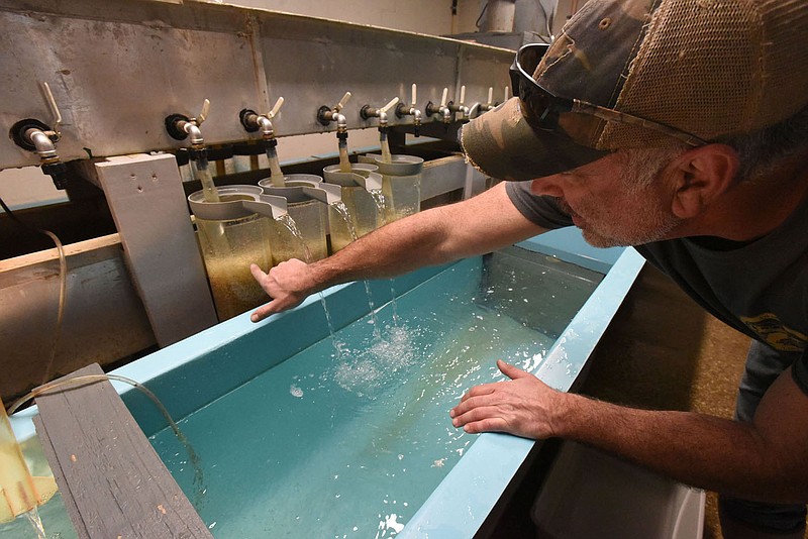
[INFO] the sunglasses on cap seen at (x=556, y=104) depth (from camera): 33.5 centimetres
